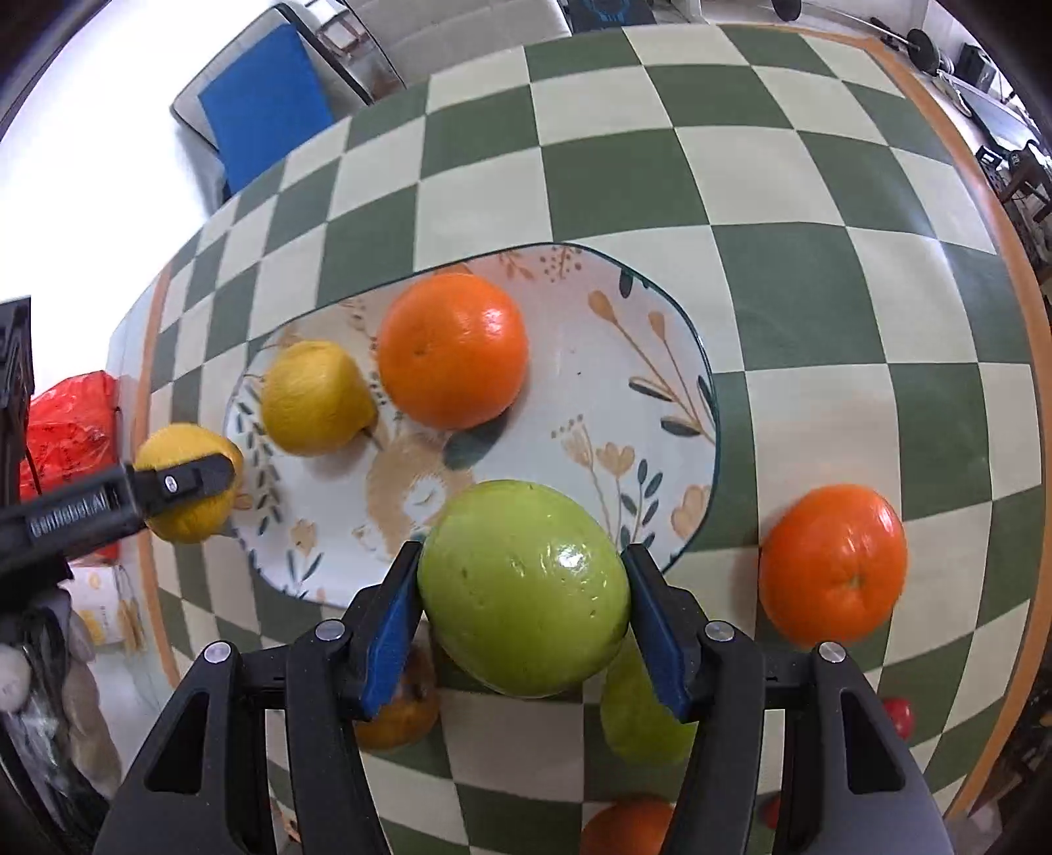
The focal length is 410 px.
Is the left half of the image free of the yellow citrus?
no

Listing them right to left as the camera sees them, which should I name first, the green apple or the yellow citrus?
the green apple

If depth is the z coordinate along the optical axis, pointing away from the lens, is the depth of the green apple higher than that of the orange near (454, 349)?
no

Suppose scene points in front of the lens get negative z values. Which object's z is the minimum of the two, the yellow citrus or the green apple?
the yellow citrus

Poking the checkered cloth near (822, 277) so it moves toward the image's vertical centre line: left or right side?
right

